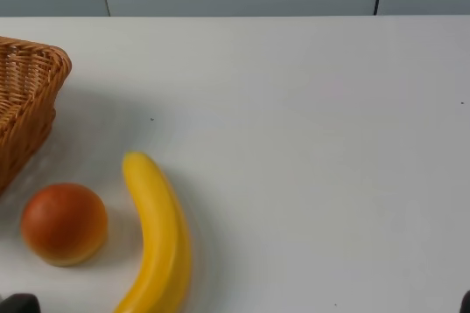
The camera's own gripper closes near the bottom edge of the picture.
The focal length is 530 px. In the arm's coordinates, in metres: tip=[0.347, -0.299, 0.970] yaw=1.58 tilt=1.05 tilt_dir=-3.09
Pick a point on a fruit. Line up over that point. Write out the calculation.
Fruit: at (66, 225)
Where the gripper would land: below the image
Error right in the image ≈ -0.145 m
Error up in the image ≈ 0.166 m
Image right, in the arm's axes = (cos(yaw), sin(yaw)) = (cos(1.58), sin(1.58)) = (-0.009, 1.000)
Image up, in the arm's axes = (-sin(yaw), cos(yaw)) = (-1.000, -0.009)
Move = error right * image right + error up * image up = -0.145 * (-0.009, 1.000) + 0.166 * (-1.000, -0.009) = (-0.165, -0.146) m
Goal = tip + move = (0.347, -0.299) + (-0.165, -0.146) = (0.182, -0.445) m
Distance to move = sqrt((-0.165)^2 + (-0.146)^2) = 0.220 m
Lined up already (within 0.02 m)? 0.220 >= 0.02, so no
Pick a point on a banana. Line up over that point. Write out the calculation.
Banana: at (153, 260)
Where the gripper would land: below the image
Error right in the image ≈ -0.077 m
Error up in the image ≈ 0.136 m
Image right, in the arm's axes = (cos(yaw), sin(yaw)) = (cos(1.58), sin(1.58)) = (-0.009, 1.000)
Image up, in the arm's axes = (-sin(yaw), cos(yaw)) = (-1.000, -0.009)
Move = error right * image right + error up * image up = -0.077 * (-0.009, 1.000) + 0.136 * (-1.000, -0.009) = (-0.135, -0.078) m
Goal = tip + move = (0.347, -0.299) + (-0.135, -0.078) = (0.212, -0.377) m
Distance to move = sqrt((-0.135)^2 + (-0.078)^2) = 0.156 m
Lined up already (within 0.02 m)? 0.156 >= 0.02, so no
